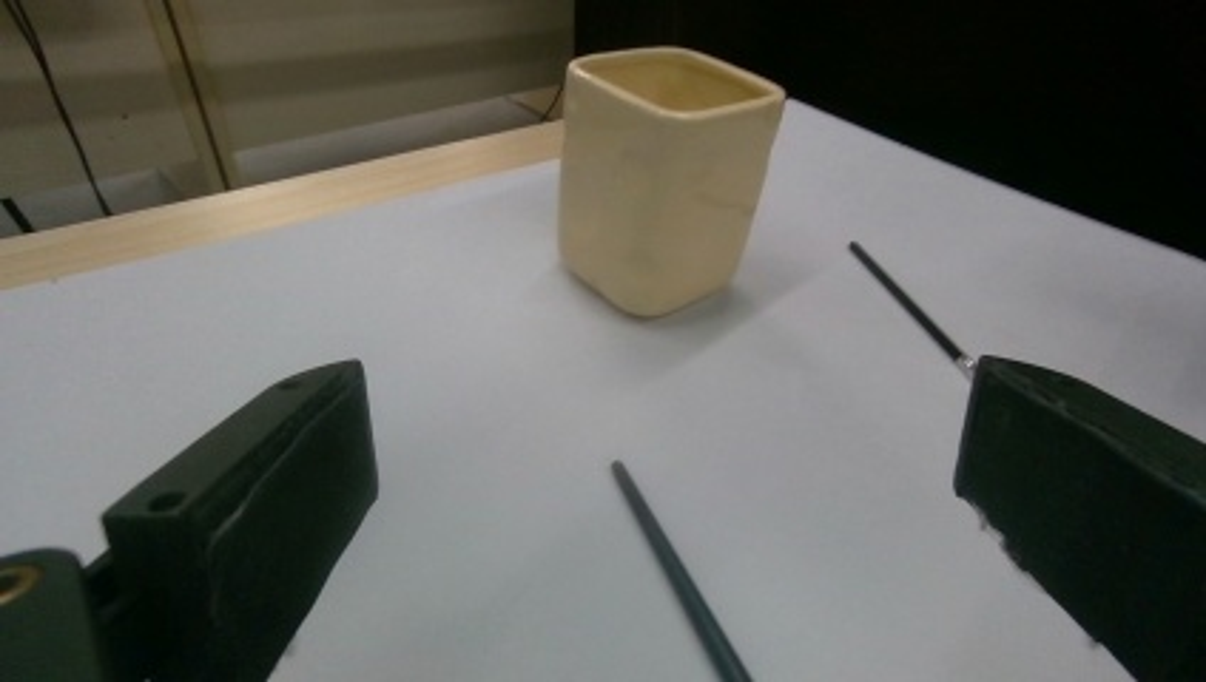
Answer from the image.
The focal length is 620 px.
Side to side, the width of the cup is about ten centimetres.
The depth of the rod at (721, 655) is nineteen centimetres.
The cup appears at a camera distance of twenty-five centimetres.
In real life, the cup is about fourteen centimetres long.
